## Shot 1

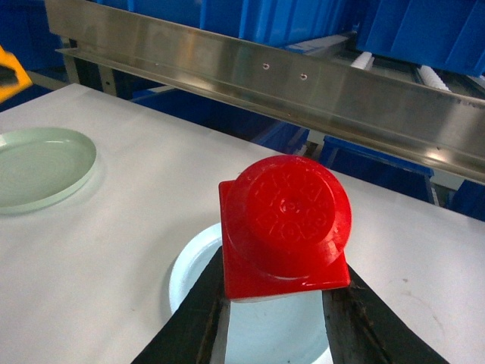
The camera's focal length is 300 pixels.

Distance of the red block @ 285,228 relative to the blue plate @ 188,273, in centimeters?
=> 29.4
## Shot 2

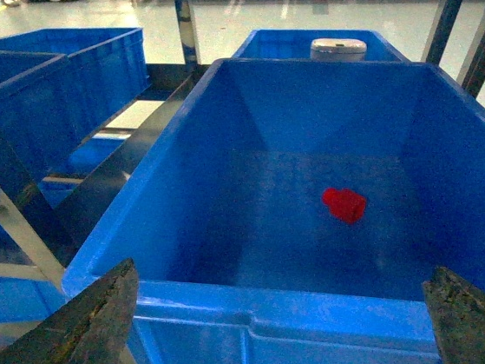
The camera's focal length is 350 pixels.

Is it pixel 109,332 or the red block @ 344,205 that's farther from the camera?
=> red block @ 344,205
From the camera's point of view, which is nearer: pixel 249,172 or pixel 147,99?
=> pixel 249,172
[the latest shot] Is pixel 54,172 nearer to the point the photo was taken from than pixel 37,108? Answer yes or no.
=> No.
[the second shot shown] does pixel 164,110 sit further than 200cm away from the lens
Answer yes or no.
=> No.
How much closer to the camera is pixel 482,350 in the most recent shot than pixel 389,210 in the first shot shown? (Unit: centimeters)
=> 38.8
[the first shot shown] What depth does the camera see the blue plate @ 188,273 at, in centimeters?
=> 33.6
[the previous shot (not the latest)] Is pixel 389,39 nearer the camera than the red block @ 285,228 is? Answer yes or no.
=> No.
